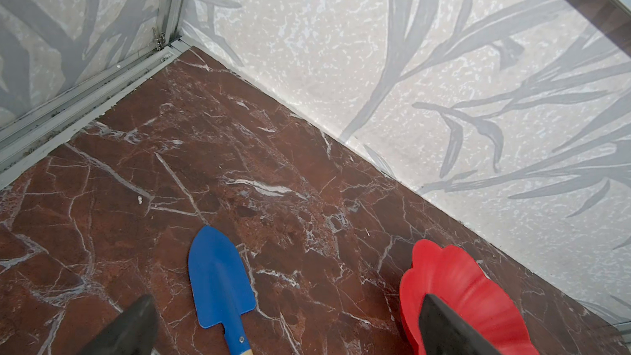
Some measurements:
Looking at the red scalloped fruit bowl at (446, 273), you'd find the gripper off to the left in this shot.
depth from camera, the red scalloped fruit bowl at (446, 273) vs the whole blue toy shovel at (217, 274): farther
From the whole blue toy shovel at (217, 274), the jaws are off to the right as seen in the photo.
